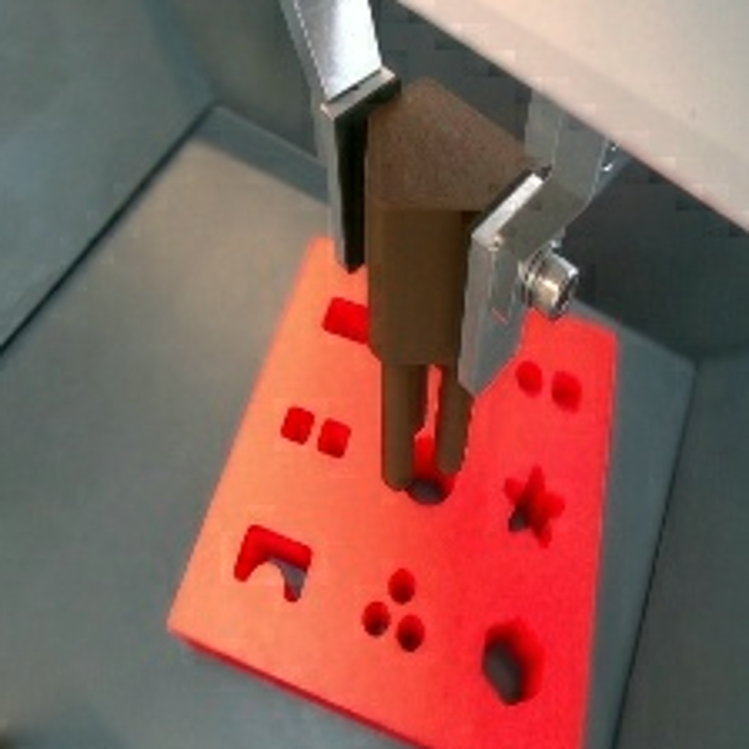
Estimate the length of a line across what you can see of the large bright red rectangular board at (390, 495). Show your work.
True span ≈ 22.6 cm
Edges: (239, 438), (596, 573)
Span in the image = √((596 − 239)² + (573 − 438)²) = 382 px
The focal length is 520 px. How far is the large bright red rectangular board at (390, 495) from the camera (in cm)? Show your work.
Depth = focal length × true span / span in the image = 520 × 22.6 / 382 = 30.8 cm
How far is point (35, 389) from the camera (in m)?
0.397
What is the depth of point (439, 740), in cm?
27.1
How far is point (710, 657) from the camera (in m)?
0.300
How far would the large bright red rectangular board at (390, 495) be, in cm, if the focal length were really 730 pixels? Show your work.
Depth = focal length × true span / span in the image = 730 × 22.6 / 382 = 43.2 cm
